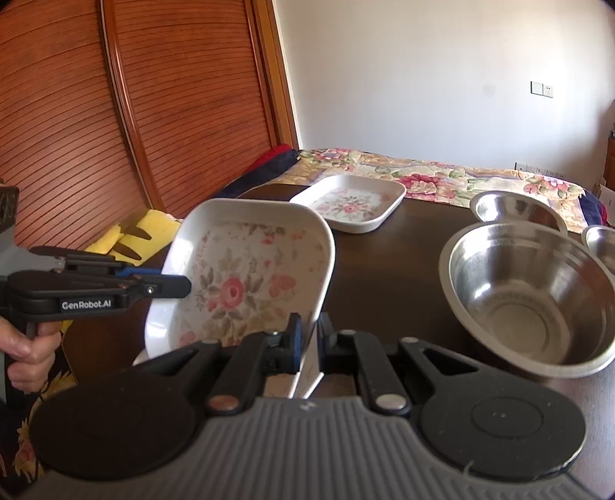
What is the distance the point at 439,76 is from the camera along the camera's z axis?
1.493 m

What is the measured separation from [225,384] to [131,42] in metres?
1.017

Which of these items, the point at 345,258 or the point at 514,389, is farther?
the point at 345,258

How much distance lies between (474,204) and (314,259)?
0.243 metres

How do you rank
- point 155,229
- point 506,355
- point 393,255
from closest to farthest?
point 506,355 → point 393,255 → point 155,229

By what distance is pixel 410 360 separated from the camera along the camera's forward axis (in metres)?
0.076

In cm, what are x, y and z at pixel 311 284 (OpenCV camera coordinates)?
(0.0, 1.6, 14.5)

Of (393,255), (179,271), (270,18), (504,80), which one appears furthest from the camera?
(270,18)

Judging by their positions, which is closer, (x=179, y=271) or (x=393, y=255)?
(x=179, y=271)

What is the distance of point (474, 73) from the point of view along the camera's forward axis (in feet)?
4.431

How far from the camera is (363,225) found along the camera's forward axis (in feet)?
1.113

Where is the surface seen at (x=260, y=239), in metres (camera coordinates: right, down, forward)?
(-0.030, -0.009, 0.169)

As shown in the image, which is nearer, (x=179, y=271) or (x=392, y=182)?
(x=179, y=271)

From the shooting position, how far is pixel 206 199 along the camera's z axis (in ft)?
3.367

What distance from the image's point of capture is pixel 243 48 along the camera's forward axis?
97.6 centimetres

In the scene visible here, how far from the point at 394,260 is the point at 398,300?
60 mm

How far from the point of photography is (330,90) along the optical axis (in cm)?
193.7

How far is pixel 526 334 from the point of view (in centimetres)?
18.6

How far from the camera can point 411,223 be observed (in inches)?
14.19

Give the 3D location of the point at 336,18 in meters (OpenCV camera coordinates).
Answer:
(0.186, -1.713, 1.540)

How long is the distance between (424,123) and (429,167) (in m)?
0.809

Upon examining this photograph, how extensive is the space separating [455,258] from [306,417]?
7.71 inches

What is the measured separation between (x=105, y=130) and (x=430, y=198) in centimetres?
112.0
